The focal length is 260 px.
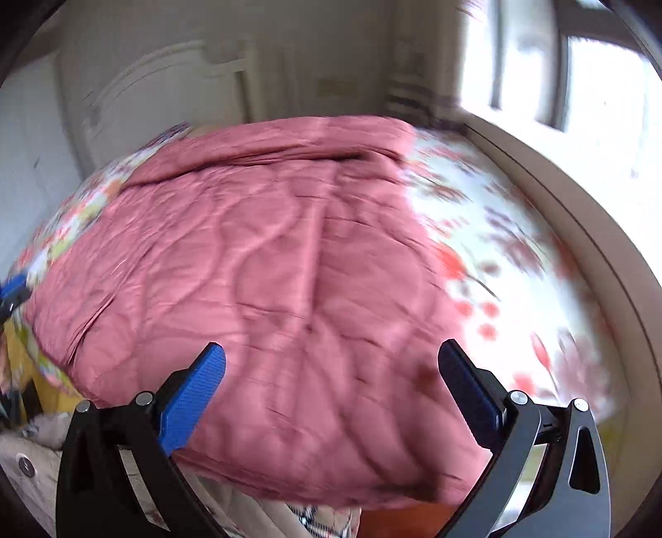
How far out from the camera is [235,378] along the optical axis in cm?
11.5

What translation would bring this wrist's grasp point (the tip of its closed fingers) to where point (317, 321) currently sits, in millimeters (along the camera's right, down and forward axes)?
(-10, -9, 13)

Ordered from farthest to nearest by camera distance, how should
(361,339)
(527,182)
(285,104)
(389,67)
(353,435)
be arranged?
(285,104)
(389,67)
(527,182)
(361,339)
(353,435)

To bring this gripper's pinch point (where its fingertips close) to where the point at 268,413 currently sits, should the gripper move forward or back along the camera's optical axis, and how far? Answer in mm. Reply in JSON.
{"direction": "back", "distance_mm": 25}

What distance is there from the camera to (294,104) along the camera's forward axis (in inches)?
41.52

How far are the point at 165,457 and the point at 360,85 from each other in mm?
1331

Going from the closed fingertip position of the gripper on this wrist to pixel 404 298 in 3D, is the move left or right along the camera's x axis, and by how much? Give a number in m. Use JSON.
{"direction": "right", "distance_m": 0.042}

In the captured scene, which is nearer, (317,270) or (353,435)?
(353,435)

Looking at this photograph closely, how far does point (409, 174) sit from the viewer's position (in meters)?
0.325

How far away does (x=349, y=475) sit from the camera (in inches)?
3.36

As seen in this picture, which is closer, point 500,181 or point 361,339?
point 361,339

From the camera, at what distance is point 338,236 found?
19.2 cm

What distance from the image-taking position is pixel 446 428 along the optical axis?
92 mm

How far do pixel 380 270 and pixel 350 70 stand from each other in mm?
1210

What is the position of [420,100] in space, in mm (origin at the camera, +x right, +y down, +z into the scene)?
(307, -607, 714)

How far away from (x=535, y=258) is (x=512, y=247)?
28mm

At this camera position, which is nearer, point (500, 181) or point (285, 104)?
point (500, 181)

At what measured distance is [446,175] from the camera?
323 millimetres

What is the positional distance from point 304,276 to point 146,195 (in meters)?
0.340

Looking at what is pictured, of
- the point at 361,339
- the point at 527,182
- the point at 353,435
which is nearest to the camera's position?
the point at 353,435

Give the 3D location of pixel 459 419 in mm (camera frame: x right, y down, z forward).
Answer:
(59, 68, 94)

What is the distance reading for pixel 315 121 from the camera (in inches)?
14.54

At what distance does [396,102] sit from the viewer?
0.775 meters

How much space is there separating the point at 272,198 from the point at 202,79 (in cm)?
130.1

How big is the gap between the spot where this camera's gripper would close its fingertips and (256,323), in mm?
46

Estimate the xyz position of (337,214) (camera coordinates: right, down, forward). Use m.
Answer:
(0.004, -0.049, 0.211)

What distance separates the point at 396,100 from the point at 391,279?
909 mm
